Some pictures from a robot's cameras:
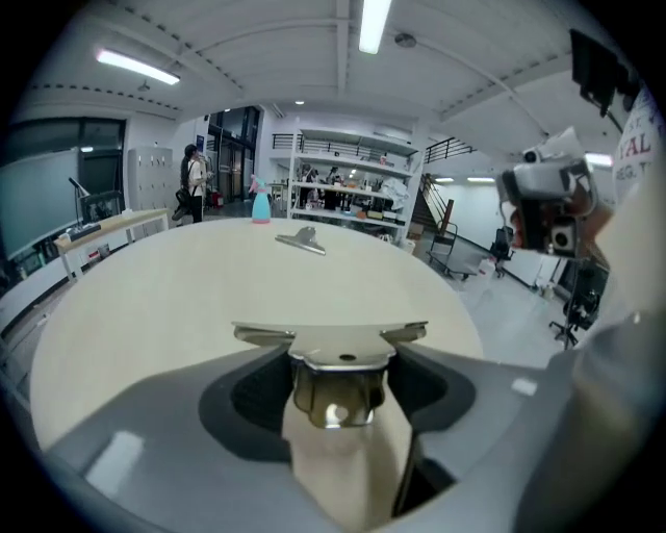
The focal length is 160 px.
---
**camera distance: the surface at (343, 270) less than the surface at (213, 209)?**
yes

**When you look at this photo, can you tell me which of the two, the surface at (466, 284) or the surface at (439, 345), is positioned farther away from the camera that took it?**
surface at (466, 284)

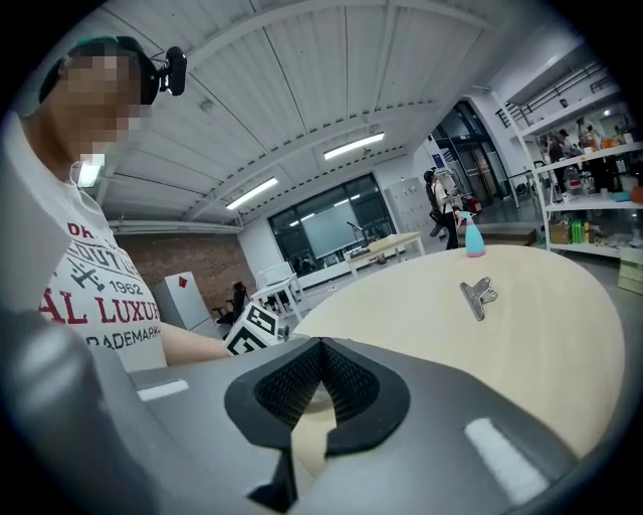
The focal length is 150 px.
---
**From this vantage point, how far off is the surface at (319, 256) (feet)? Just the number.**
13.4

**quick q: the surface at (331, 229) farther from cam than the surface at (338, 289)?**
yes

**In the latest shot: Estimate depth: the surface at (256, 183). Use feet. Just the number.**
8.9

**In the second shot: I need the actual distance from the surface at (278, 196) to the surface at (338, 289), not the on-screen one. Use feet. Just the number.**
9.1

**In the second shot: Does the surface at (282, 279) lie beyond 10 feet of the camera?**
no

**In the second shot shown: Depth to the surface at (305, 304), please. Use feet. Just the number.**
9.7

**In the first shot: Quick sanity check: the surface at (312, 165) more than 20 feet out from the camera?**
no

